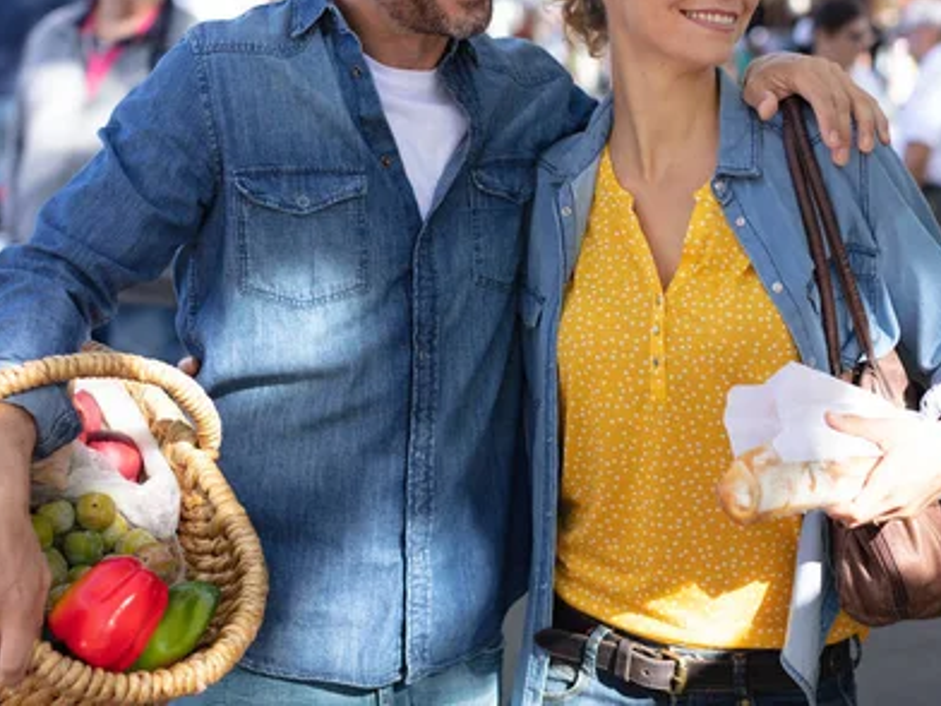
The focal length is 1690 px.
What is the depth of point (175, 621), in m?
1.956
